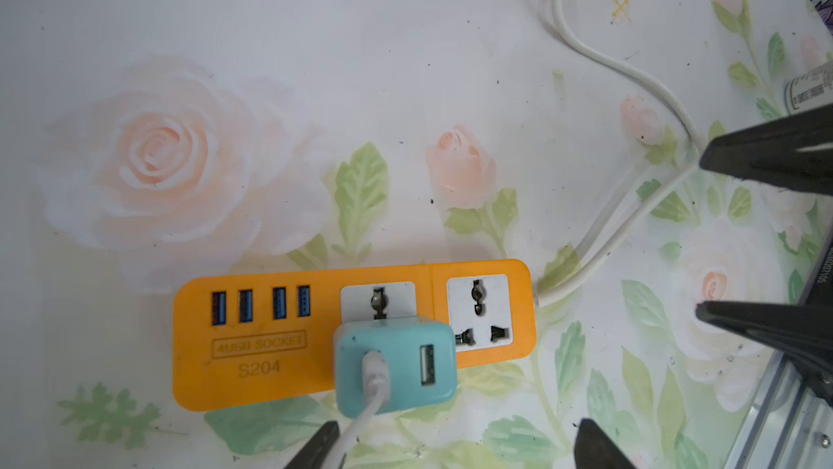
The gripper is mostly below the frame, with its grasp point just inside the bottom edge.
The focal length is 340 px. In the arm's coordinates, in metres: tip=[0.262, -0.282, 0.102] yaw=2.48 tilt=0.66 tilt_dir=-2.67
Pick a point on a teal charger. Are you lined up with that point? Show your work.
Teal charger: at (414, 343)
Where the gripper would land if lowered straight down: (442, 414)
Error right in the picture: about -0.011 m
Error up in the picture: about 0.023 m
Picture right, in the arm's axes = (cos(yaw), sin(yaw)) = (cos(2.48), sin(2.48)) = (-0.789, 0.614)
Picture up, in the arm's axes = (-sin(yaw), cos(yaw)) = (-0.614, -0.789)
Move = error right * picture right + error up * picture up = -0.011 * (-0.789, 0.614) + 0.023 * (-0.614, -0.789) = (-0.005, -0.025) m
New position = tip + move = (0.262, -0.282) + (-0.005, -0.025) = (0.257, -0.307) m
Distance to move = sqrt((-0.005)^2 + (-0.025)^2) = 0.025 m
Lined up (within 0.02 m)? 0.025 >= 0.02, so no
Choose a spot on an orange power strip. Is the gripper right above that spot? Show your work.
Orange power strip: at (261, 359)
Where the gripper would land if lowered straight down: (442, 414)
Error right in the picture: about -0.067 m
Error up in the picture: about 0.014 m
Picture right, in the arm's axes = (cos(yaw), sin(yaw)) = (cos(2.48), sin(2.48)) = (-0.789, 0.614)
Picture up, in the arm's axes = (-sin(yaw), cos(yaw)) = (-0.614, -0.789)
Move = error right * picture right + error up * picture up = -0.067 * (-0.789, 0.614) + 0.014 * (-0.614, -0.789) = (0.044, -0.052) m
New position = tip + move = (0.262, -0.282) + (0.044, -0.052) = (0.306, -0.334) m
Distance to move = sqrt(0.044^2 + (-0.052)^2) = 0.068 m
Lined up (within 0.02 m)? 0.068 >= 0.02, so no
